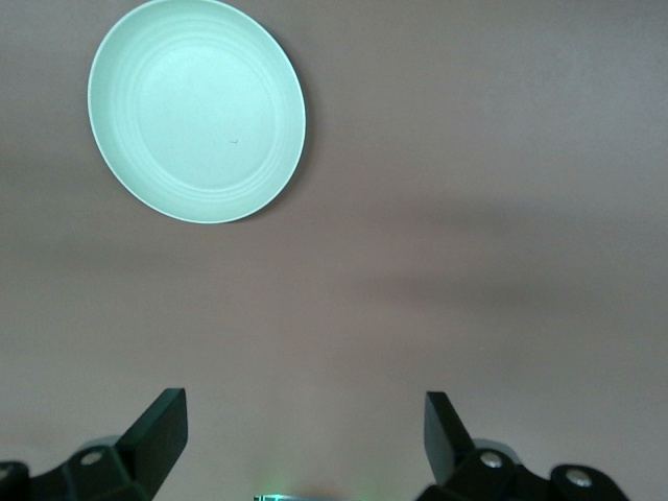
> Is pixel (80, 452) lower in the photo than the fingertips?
Yes.
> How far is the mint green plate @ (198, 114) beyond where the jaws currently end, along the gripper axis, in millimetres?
Roughly 299 millimetres.
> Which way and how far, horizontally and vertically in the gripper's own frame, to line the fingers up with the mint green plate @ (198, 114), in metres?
Move the gripper 0.137 metres to the left and 0.177 metres up.
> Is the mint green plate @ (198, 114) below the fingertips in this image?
No.
